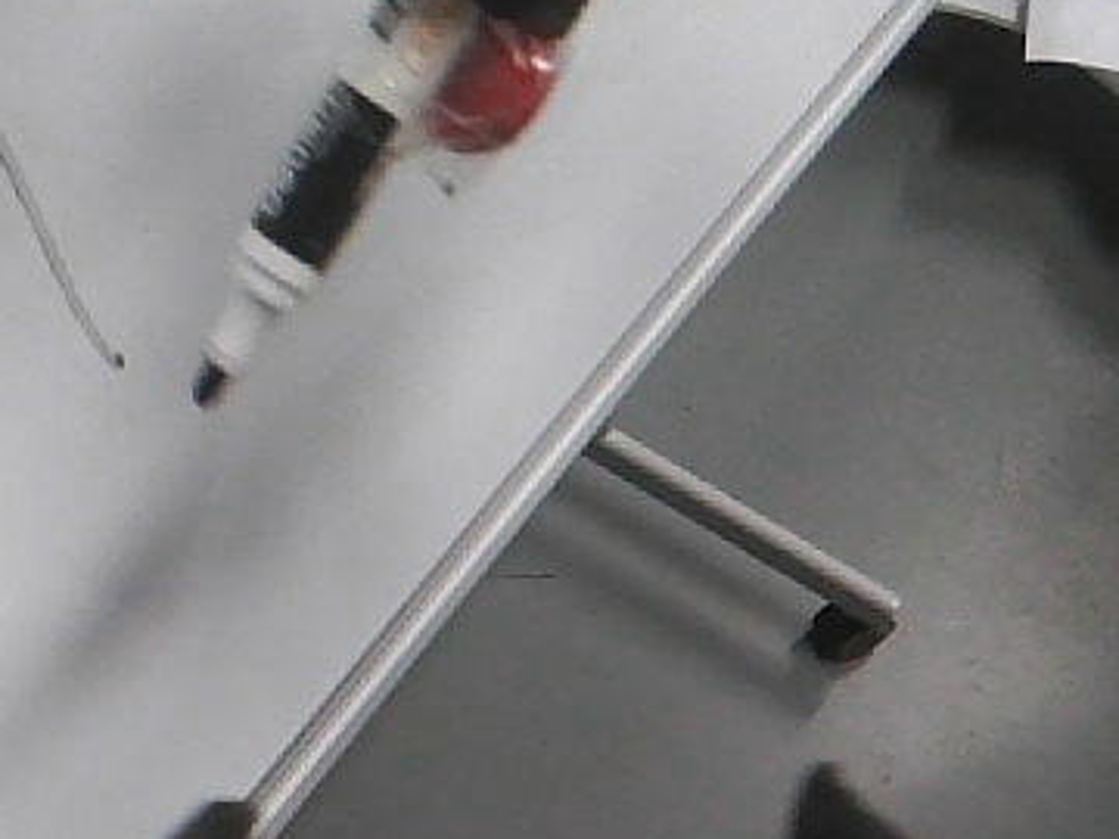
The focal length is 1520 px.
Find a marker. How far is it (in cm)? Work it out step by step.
Location: (418, 26)
Endpoints: (283, 164), (360, 210)
Size in the image = √((360 - 283)² + (210 - 164)²) = 90 px
Actual size ≈ 1.4 cm
Depth = focal length · actual size / size in the image = 1520 · 1.4 / 90 = 23.6 cm
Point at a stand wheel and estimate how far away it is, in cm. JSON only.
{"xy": [840, 638], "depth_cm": 127.6}
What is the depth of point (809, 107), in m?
0.564
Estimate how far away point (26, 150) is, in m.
0.336
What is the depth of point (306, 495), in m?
0.413
